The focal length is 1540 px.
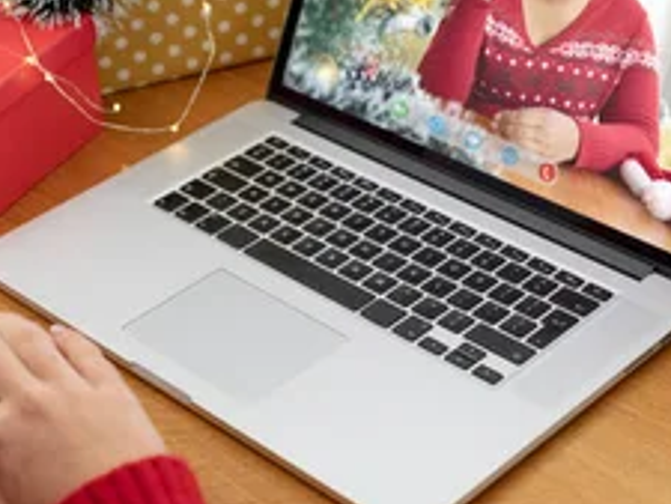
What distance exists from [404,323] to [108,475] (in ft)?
0.67

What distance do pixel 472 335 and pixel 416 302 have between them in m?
0.04

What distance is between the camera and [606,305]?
833 millimetres

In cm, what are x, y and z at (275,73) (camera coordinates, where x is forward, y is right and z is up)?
(101, -4, 12)

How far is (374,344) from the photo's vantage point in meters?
0.82

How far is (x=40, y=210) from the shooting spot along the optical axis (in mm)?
950

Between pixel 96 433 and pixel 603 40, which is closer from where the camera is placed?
pixel 96 433

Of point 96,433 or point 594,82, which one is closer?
point 96,433

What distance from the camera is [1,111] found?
0.92 meters

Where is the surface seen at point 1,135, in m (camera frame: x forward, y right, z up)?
(0.93, -0.20, 0.07)

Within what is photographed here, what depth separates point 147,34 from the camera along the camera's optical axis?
1041mm

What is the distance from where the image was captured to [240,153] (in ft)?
3.18

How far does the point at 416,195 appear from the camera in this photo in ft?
3.02

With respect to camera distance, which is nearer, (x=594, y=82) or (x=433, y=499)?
(x=433, y=499)

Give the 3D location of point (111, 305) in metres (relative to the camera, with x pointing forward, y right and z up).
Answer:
(0.86, -0.12, -0.03)

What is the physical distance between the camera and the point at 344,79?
977mm

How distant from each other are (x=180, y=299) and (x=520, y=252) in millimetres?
194

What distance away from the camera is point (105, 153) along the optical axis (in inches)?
39.3

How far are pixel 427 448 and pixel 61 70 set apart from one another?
375 mm

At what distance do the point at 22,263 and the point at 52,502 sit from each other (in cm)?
23

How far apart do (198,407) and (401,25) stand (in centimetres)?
29
